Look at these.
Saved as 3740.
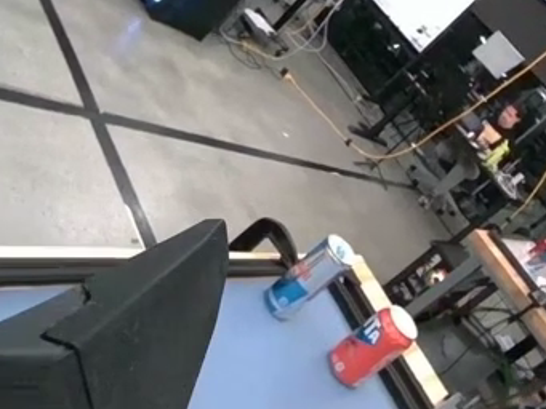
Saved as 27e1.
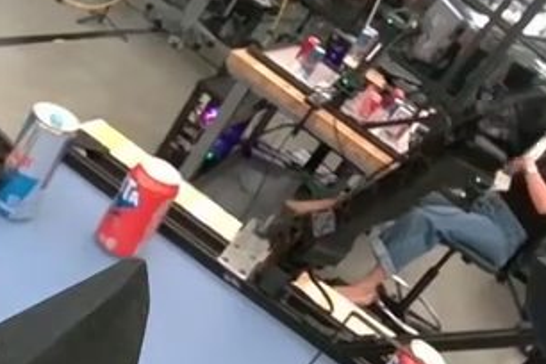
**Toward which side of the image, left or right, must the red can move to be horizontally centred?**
right

